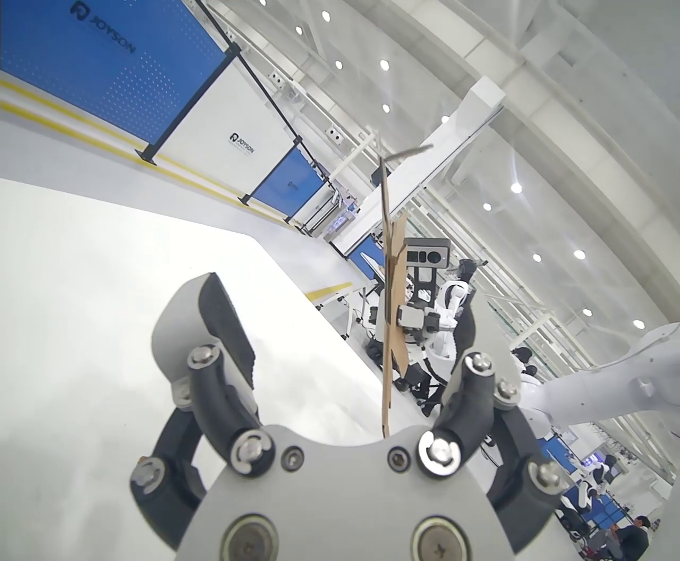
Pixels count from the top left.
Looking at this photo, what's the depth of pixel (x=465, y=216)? Around 553.6 centimeters.
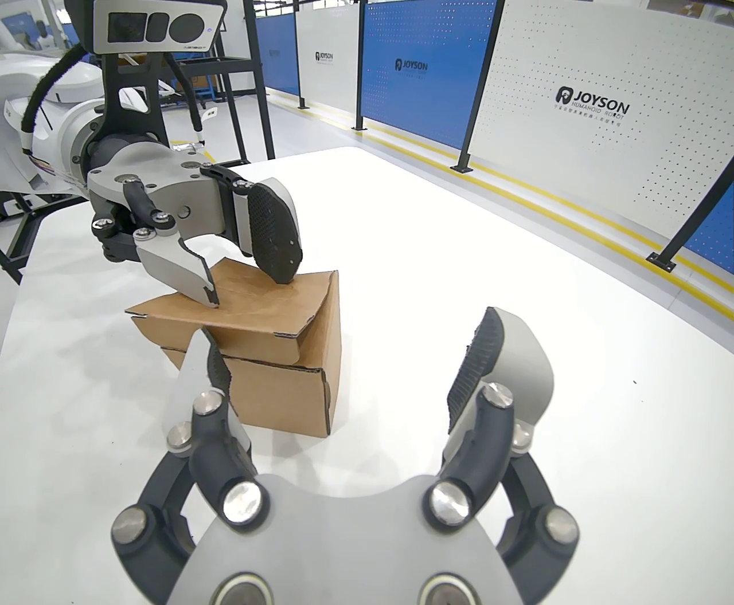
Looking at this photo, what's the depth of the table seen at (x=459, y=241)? Around 35.3 centimeters.
